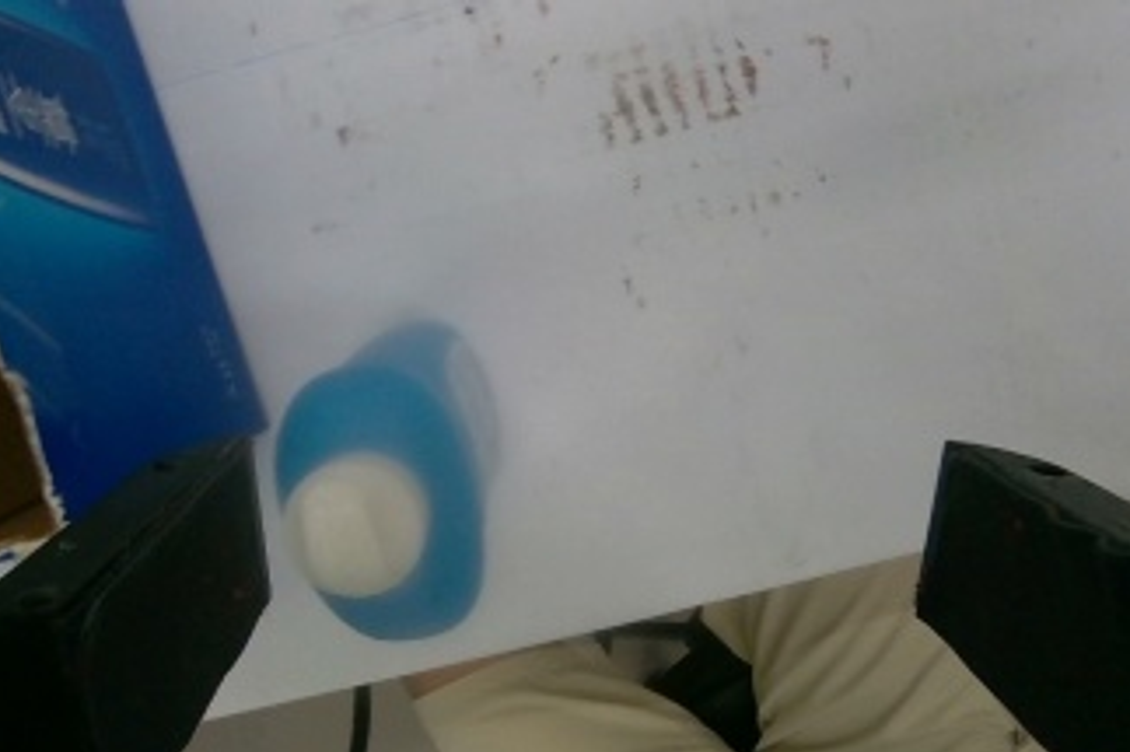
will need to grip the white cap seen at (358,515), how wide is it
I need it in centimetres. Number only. 3.1
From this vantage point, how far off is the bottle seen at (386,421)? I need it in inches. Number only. 7.6
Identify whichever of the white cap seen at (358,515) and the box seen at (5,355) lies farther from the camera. box
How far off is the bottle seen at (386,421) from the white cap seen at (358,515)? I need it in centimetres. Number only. 3.3
